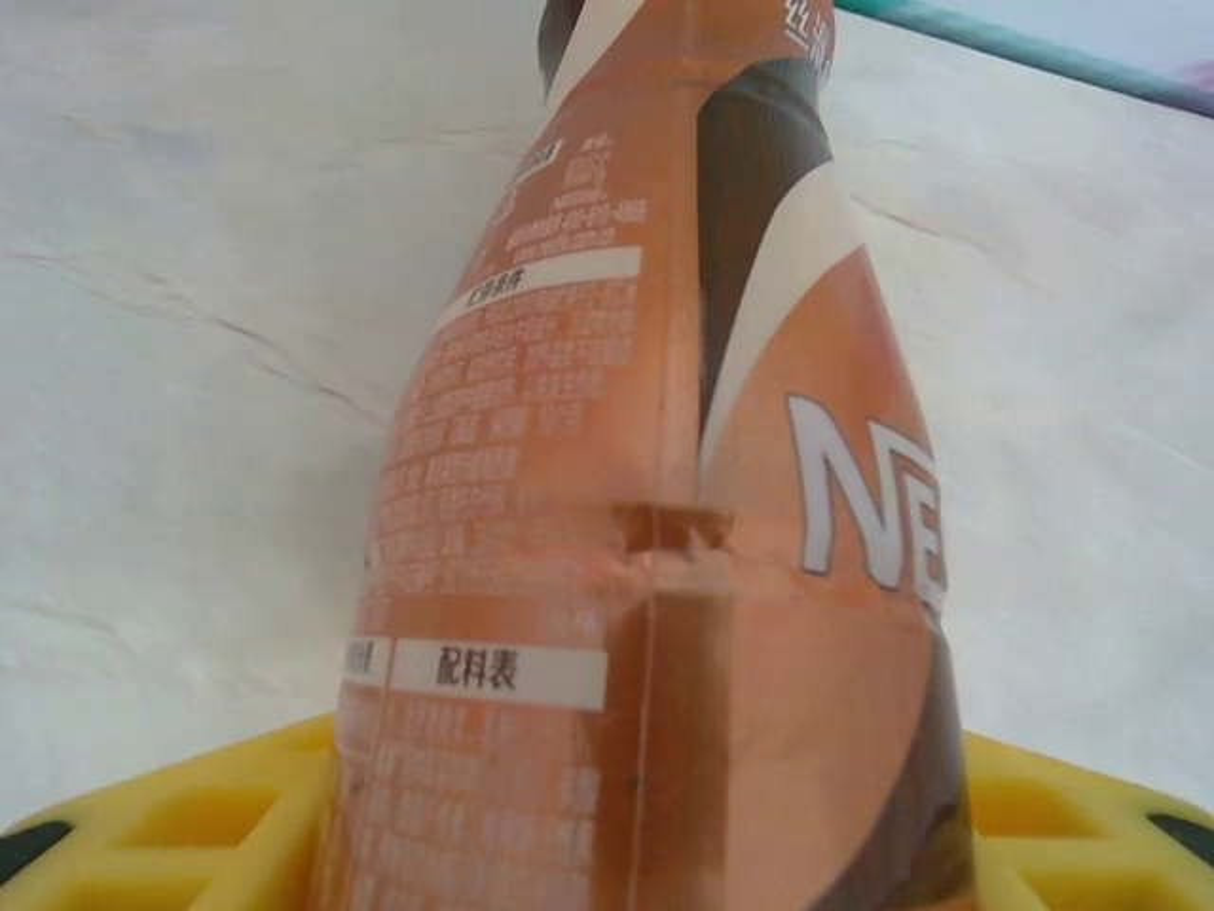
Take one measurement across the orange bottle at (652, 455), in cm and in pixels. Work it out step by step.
Physical size ~ 5.0 cm
Opposite edges: (387, 455), (930, 455)
Size in the image = 930 - 387 = 543 px
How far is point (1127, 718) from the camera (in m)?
0.171
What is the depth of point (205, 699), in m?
0.120
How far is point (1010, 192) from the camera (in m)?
0.169
